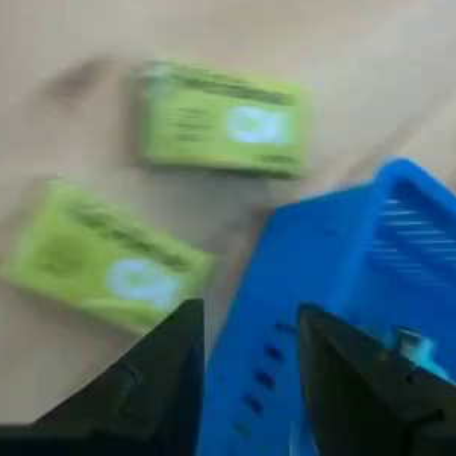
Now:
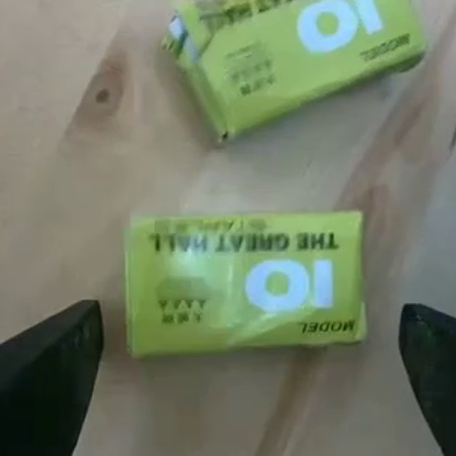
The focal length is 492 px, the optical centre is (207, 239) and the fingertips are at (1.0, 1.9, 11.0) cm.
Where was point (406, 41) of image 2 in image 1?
[292, 162]
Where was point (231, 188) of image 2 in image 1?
[134, 197]
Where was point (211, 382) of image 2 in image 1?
[51, 326]
